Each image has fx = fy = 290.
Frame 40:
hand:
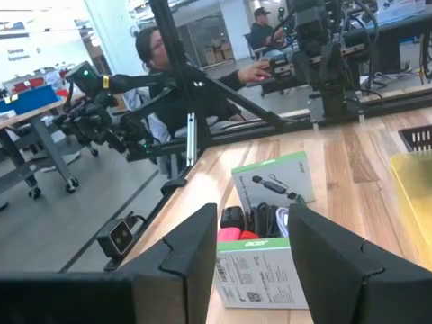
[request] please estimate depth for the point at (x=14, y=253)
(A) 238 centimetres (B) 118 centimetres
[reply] A
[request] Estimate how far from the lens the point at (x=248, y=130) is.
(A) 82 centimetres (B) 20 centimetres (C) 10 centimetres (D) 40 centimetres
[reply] A
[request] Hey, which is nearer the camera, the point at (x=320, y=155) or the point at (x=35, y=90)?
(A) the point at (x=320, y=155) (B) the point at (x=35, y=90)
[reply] A
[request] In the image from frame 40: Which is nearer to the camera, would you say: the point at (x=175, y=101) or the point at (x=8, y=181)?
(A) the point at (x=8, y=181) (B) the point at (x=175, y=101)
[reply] B
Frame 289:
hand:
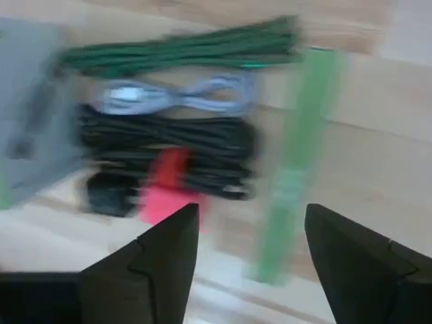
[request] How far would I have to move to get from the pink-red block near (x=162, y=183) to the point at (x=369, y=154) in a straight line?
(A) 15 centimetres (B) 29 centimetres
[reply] A
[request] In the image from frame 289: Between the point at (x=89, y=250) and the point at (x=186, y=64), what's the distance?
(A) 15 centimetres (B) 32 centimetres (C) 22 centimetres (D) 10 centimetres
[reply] C
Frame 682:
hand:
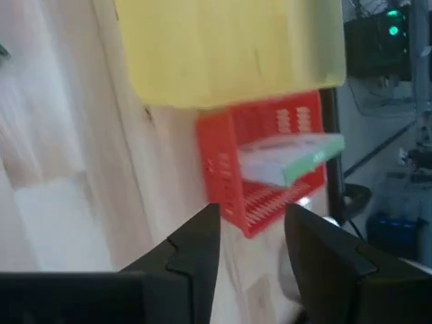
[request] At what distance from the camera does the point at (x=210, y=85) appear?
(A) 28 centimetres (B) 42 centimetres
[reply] A
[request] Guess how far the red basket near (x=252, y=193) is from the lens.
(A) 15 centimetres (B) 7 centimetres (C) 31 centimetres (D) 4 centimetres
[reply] C
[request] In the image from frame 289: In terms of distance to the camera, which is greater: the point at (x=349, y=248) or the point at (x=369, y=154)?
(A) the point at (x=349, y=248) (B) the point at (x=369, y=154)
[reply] B
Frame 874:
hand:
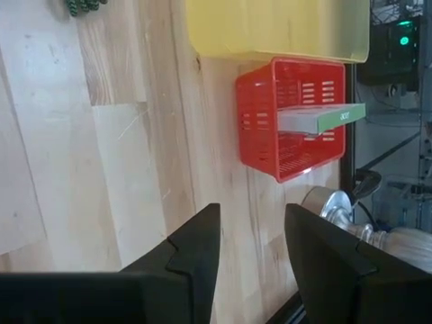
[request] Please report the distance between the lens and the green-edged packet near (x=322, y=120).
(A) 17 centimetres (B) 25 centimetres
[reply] B
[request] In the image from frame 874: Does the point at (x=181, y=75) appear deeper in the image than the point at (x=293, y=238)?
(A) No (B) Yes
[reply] B
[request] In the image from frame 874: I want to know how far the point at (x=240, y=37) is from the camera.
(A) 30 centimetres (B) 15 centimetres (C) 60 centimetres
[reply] A
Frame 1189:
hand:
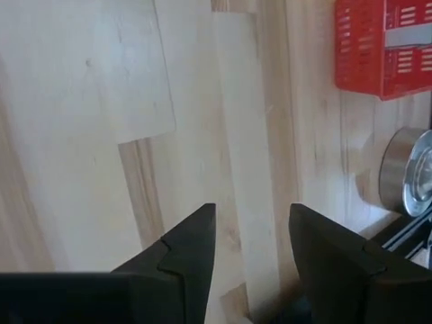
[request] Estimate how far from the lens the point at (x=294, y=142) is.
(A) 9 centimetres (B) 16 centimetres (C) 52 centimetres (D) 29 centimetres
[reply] D
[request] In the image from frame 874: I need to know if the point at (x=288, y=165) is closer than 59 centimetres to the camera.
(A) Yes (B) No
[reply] A
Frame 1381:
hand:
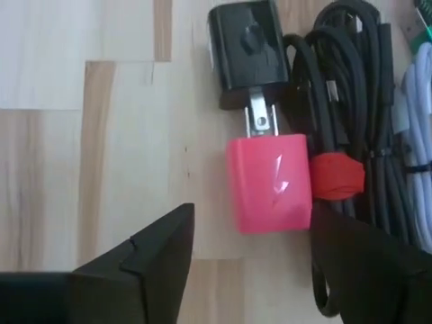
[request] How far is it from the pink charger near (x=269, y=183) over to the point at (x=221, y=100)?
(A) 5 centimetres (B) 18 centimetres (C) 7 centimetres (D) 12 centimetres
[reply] A
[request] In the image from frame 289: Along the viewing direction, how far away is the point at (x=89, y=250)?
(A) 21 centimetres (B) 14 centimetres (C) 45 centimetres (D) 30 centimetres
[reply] D
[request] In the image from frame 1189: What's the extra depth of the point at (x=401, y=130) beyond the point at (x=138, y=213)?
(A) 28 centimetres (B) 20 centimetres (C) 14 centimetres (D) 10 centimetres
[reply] B
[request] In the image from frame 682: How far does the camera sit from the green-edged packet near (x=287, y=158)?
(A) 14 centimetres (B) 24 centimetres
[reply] B
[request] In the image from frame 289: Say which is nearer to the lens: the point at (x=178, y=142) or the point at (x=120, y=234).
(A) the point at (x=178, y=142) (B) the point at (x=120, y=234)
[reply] A
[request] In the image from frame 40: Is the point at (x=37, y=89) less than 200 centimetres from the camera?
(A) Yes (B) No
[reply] B
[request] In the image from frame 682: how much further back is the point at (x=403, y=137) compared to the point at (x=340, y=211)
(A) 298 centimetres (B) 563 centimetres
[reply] A
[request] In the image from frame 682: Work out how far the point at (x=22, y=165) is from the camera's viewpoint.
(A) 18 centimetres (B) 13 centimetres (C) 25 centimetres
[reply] A
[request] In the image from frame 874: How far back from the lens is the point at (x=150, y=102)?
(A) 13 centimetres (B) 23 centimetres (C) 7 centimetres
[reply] B
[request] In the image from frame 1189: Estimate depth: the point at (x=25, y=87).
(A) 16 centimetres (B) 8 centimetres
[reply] A
